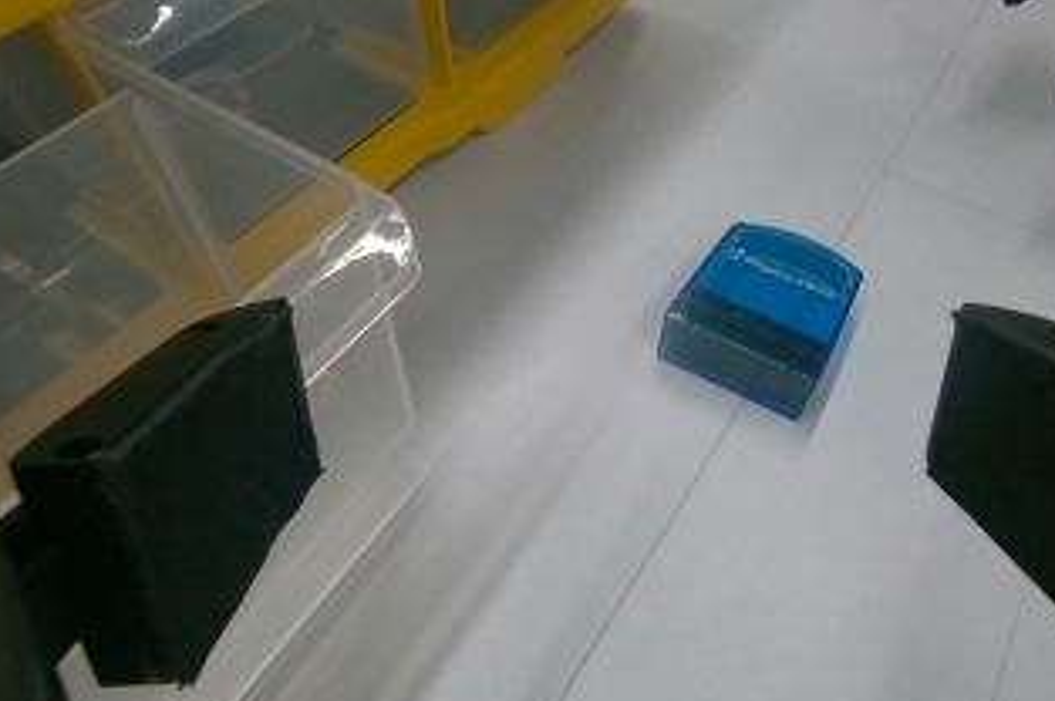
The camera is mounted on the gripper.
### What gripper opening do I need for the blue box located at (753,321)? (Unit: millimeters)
49 millimeters

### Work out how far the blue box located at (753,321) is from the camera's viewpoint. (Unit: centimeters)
22.5 centimeters

